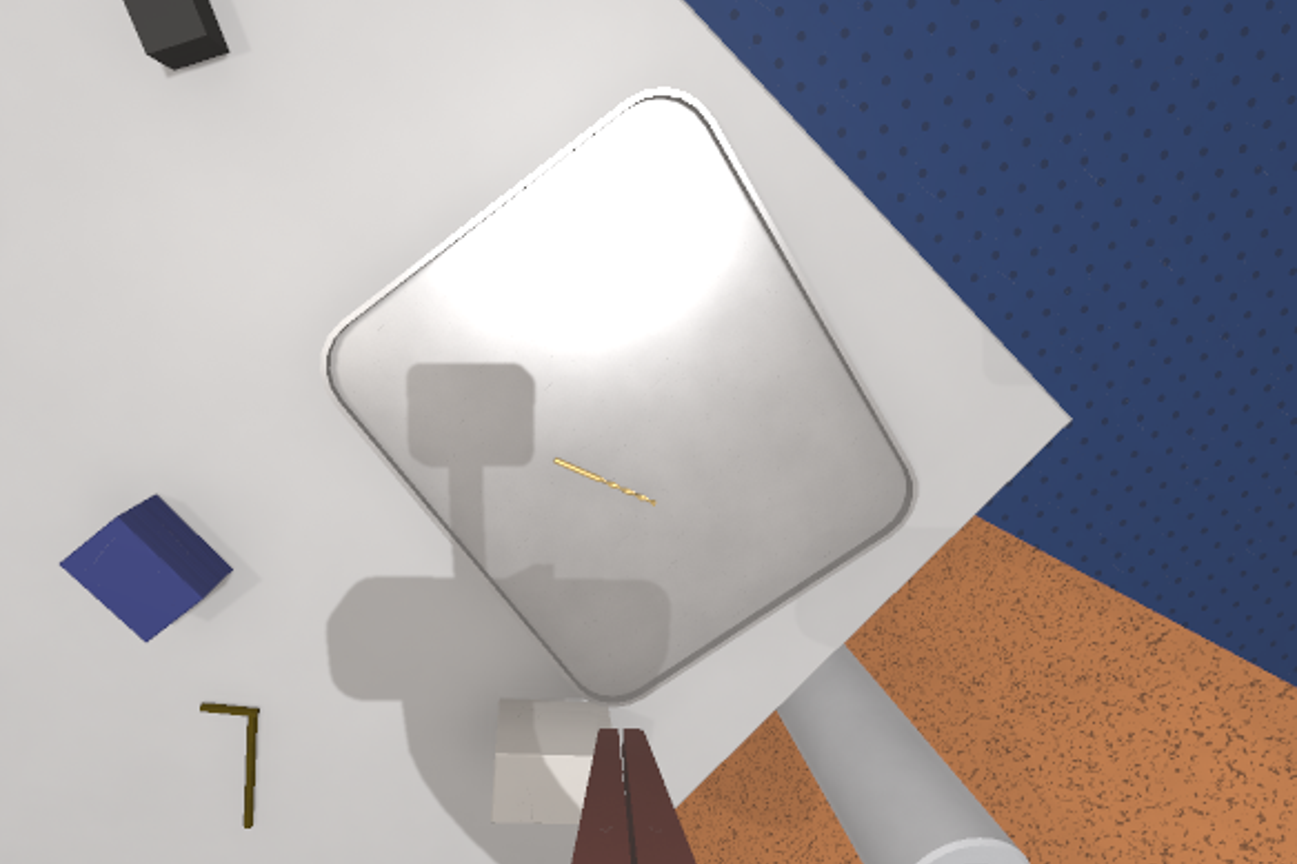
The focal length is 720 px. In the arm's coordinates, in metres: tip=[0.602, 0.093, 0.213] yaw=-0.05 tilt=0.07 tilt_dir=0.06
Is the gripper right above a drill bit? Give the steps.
Drill bit: at (600, 478)
Where the gripper would land: (570, 480)
Error right in the image ≈ 0.015 m
Error up in the image ≈ 0.002 m
Image right, in the arm's axes = (cos(yaw), sin(yaw)) = (cos(-0.05), sin(-0.05)) = (0.999, -0.050)
Image up, in the arm's axes = (-sin(yaw), cos(yaw)) = (0.050, 0.999)
Move = error right × image right + error up × image up = 0.015 × (0.999, -0.050) + 0.002 × (0.050, 0.999) = (0.015, 0.001) m
New position = tip + move = (0.602, 0.093) + (0.015, 0.001) = (0.617, 0.094) m
Distance to move = √(0.015² + 0.001²) = 0.015 m
Lined up (within 0.02 m)? 0.015 < 0.02, so yes
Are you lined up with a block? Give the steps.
Block: at (545, 760)
Where the gripper would land: (570, 480)
Error right in the image ≈ -0.012 m
Error up in the image ≈ -0.132 m
Image right, in the arm's axes = (cos(yaw), sin(yaw)) = (cos(-0.05), sin(-0.05)) = (0.999, -0.050)
Image up, in the arm's axes = (-sin(yaw), cos(yaw)) = (0.050, 0.999)
Move = error right × image right + error up × image up = -0.012 × (0.999, -0.050) + (-0.132) × (0.050, 0.999) = (-0.019, -0.131) m
New position = tip + move = (0.602, 0.093) + (-0.019, -0.131) = (0.583, -0.038) m
Distance to move = √((-0.019)² + (-0.131)²) = 0.132 m
Lined up (within 0.02 m)? 0.132 ≥ 0.02, so no
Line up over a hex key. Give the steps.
Hex key: at (252, 745)
Where the gripper would land: (570, 480)
Error right in the image ≈ -0.173 m
Error up in the image ≈ -0.151 m
Image right, in the arm's axes = (cos(yaw), sin(yaw)) = (cos(-0.05), sin(-0.05)) = (0.999, -0.050)
Image up, in the arm's axes = (-sin(yaw), cos(yaw)) = (0.050, 0.999)
Move = error right × image right + error up × image up = -0.173 × (0.999, -0.050) + (-0.151) × (0.050, 0.999) = (-0.180, -0.142) m
New position = tip + move = (0.602, 0.093) + (-0.180, -0.142) = (0.422, -0.049) m
Distance to move = √((-0.180)² + (-0.142)²) = 0.229 m
Lined up before the move (within 0.02 m)? 0.229 ≥ 0.02, so no
